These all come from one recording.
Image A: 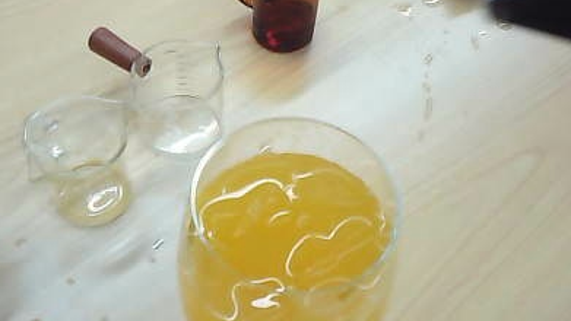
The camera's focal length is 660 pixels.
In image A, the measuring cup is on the left.
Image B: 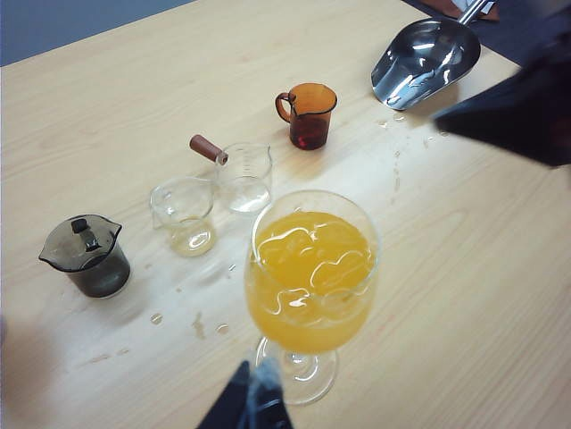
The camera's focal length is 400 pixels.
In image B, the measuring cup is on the left.
